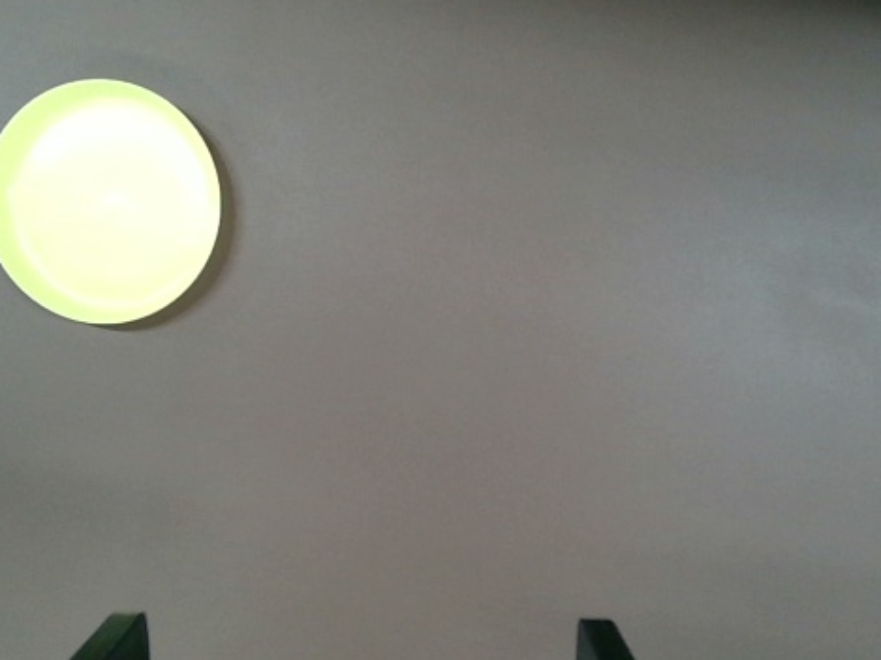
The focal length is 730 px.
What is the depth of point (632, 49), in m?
0.552
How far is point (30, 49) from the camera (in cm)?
56.3
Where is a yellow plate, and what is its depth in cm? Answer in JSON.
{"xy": [100, 194], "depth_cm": 56.6}
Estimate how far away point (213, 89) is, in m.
0.562
